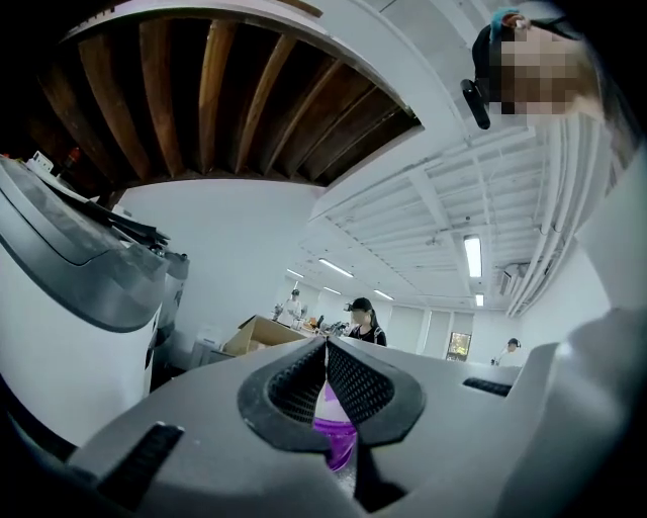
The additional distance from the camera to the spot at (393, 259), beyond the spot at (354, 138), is 2.15 m.
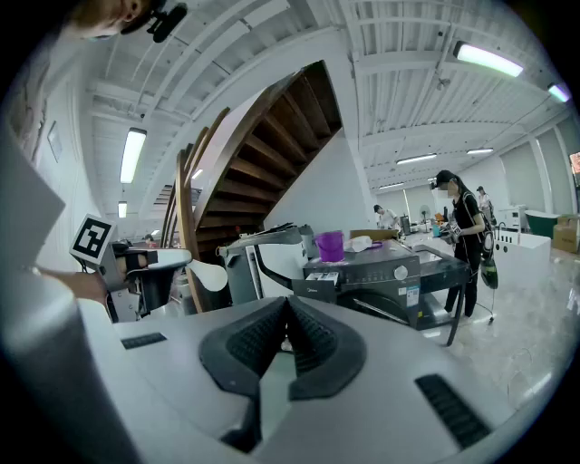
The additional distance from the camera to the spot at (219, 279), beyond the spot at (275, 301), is 0.13 m.
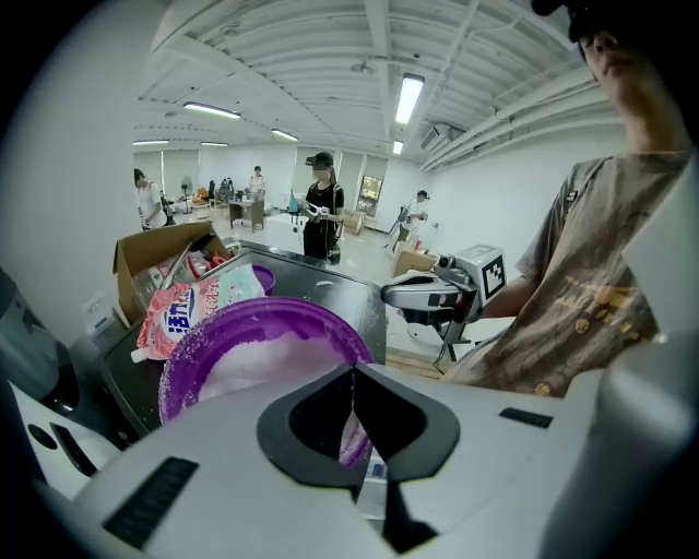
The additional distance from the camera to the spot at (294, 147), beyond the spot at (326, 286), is 3.49 m.
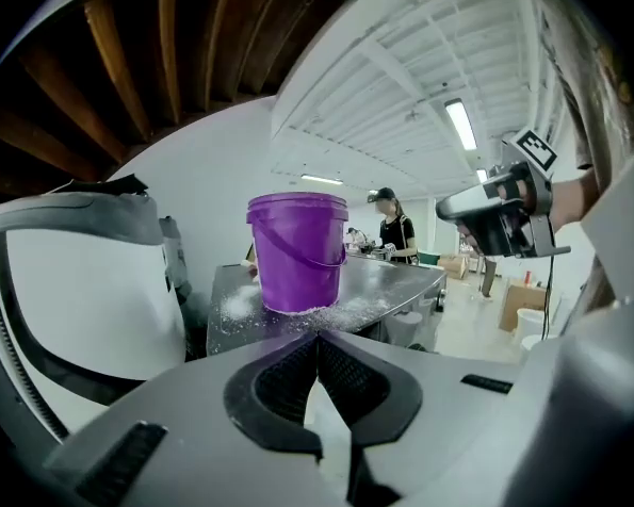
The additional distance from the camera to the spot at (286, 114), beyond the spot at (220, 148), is 0.37 m.
